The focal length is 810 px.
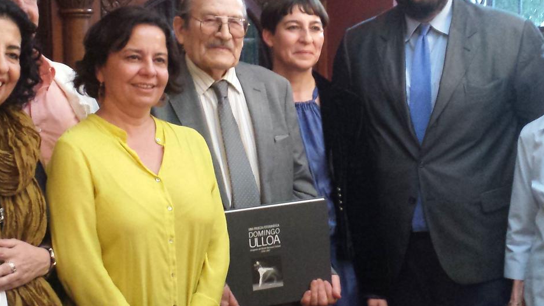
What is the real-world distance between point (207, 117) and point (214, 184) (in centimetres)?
25

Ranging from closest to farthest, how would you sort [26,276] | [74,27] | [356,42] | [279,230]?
[26,276]
[279,230]
[356,42]
[74,27]

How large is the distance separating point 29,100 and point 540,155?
132 centimetres

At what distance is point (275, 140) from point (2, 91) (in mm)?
782

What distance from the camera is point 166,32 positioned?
189cm

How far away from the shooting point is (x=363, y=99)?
2409 mm

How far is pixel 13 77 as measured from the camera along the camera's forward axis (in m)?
1.66

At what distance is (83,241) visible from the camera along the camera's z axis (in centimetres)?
170

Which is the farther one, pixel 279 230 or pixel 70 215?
pixel 279 230

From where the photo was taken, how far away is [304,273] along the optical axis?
83.3 inches

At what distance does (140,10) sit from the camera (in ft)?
6.14

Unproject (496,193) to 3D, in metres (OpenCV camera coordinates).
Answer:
(0.63, 0.11, 2.31)

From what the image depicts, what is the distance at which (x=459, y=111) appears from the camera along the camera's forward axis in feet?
7.46

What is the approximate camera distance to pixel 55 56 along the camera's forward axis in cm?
410

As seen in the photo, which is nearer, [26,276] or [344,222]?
[26,276]

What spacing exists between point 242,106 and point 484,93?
685mm

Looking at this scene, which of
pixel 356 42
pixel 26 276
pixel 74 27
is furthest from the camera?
pixel 74 27

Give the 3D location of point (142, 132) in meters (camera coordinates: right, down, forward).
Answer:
(-0.30, -0.05, 1.88)

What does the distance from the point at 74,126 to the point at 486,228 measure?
1.18 meters

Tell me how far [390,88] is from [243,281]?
728 millimetres

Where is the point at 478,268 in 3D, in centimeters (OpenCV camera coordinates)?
(57, 32, 229)

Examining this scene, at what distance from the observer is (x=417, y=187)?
2.29 meters

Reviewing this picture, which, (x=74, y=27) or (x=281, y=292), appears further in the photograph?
(x=74, y=27)
